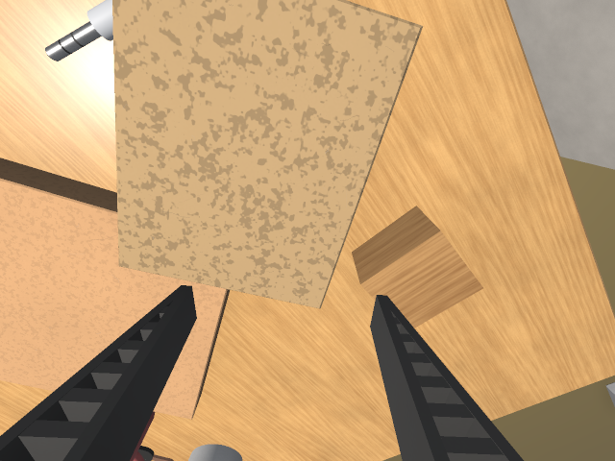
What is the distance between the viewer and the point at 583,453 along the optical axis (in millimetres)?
1661

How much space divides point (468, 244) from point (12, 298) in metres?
0.30

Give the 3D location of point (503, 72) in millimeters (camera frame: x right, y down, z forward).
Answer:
(100, -81, 145)

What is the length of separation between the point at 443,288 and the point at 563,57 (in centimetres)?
43.2

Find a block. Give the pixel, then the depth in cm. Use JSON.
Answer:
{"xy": [414, 268], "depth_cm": 15.4}

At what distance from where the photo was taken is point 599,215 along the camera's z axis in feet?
3.34

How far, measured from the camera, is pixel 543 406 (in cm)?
147.8

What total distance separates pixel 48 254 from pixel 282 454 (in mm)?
284

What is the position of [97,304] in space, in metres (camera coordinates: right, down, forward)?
(-0.134, 0.048, 0.182)

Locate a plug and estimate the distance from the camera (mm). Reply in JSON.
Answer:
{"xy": [85, 33], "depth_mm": 131}

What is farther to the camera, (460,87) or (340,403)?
(340,403)

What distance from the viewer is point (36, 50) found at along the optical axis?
14.2 centimetres

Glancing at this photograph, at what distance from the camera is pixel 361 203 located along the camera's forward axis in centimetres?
17.6

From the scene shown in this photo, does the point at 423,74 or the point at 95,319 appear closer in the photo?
the point at 423,74

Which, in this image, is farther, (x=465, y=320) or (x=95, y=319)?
(x=465, y=320)

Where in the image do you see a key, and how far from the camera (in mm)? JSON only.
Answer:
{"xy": [151, 455], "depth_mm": 291}

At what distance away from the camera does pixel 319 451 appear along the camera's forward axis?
29.3 centimetres

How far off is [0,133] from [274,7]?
0.609ft

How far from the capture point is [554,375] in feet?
0.79

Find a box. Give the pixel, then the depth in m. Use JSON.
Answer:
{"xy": [249, 135], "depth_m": 0.085}

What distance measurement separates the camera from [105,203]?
6.26 inches
